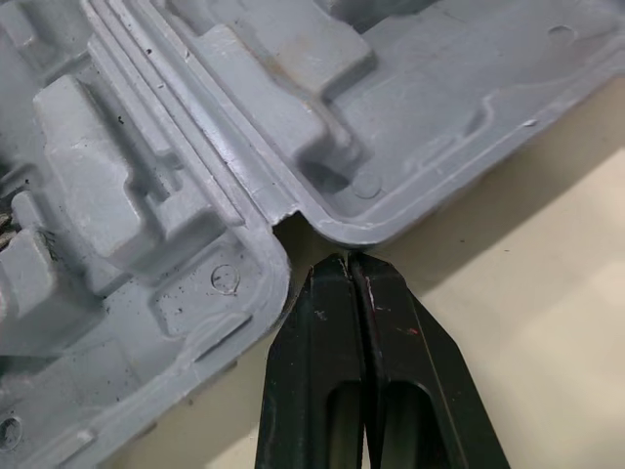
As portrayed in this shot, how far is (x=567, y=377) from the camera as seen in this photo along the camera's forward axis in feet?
0.30

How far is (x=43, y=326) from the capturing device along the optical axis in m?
0.11

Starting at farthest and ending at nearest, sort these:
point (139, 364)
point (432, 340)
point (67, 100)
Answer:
point (67, 100)
point (139, 364)
point (432, 340)

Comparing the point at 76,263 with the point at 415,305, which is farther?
the point at 76,263

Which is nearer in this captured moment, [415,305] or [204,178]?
[415,305]

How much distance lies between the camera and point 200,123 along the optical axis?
108 mm

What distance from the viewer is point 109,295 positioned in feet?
0.36

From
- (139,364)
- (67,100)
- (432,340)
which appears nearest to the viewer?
(432,340)

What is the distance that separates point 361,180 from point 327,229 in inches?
0.82

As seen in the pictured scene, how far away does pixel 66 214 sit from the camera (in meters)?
0.11

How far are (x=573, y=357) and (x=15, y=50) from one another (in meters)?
0.21

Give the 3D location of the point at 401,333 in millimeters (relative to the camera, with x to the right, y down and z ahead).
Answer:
(15, 16, 64)

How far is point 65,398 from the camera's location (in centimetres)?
10.2

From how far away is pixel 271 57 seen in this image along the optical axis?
120 millimetres

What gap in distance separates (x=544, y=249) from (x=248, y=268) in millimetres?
79

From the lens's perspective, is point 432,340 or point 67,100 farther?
point 67,100

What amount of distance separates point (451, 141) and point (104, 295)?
0.11m

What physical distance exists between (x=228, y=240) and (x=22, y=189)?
7.5 centimetres

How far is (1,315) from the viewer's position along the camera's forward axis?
4.06 inches

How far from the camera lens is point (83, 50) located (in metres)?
0.13

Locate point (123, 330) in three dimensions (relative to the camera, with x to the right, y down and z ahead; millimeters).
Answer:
(-54, 27, 107)

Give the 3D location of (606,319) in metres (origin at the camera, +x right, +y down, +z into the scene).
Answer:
(0.073, 0.021, 0.094)

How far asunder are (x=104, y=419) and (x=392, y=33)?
0.437 ft
